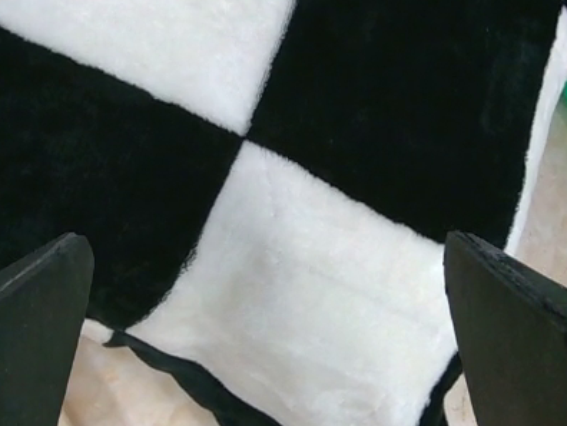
the depth at the point at column 53, row 218?
Approximately 24.2cm.
Determine whether the point at column 331, row 366 is located at a distance greater than 69cm from the camera. Return a boolean.
False
The checkered pillow at column 80, row 12 — depth?
That's 22.2cm.
depth of the point at column 181, row 247
Roughly 25.3cm from the viewpoint.
Find the difference in distance from the camera, the point at column 99, row 380 versus the point at column 279, row 62.
My estimate is 13.6cm.
Calculate the distance from the checkered pillow at column 80, row 12 to the point at column 331, row 366.
Around 18.8cm.
